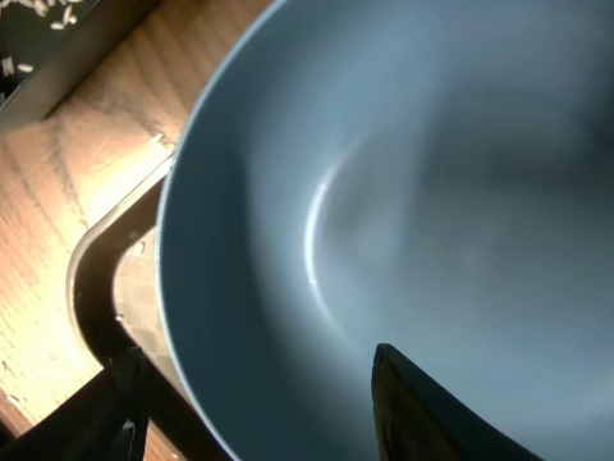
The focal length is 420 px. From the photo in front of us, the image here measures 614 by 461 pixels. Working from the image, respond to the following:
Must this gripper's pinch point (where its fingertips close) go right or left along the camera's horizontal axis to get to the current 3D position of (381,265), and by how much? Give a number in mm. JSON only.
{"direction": "right", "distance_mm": 38}

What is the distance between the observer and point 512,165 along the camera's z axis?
0.15 meters

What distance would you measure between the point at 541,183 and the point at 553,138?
0.01 metres

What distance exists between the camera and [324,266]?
160 millimetres

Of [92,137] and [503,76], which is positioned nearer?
[503,76]

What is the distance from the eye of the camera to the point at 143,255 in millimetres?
179

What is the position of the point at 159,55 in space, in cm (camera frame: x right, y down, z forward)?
(-5.7, -6.8, 15.5)

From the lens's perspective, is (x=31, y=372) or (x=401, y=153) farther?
(x=31, y=372)

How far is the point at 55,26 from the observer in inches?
5.97

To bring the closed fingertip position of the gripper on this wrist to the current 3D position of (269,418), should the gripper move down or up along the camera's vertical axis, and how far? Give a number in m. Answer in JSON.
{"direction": "down", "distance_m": 0.026}

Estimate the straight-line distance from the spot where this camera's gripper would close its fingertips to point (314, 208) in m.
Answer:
0.07

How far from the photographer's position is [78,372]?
0.20m

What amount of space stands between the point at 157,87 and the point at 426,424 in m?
0.15

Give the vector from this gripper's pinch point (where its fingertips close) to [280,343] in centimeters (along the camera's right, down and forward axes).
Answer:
(0.1, 0.7, 5.6)

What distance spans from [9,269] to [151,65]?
126mm

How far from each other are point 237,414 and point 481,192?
0.11 metres

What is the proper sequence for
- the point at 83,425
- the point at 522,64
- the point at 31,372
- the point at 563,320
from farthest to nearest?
1. the point at 31,372
2. the point at 563,320
3. the point at 522,64
4. the point at 83,425

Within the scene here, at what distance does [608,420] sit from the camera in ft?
0.51

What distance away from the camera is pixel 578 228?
0.15m

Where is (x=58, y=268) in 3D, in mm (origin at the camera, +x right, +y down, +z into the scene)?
(-120, 18, 188)

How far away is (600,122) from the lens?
14.1 cm

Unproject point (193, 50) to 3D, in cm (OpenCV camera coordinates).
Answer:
(-4.3, -6.8, 15.3)

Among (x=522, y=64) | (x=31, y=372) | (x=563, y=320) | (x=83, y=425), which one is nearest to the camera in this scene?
(x=83, y=425)

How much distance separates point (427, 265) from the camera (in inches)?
6.29

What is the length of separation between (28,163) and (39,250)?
0.04m
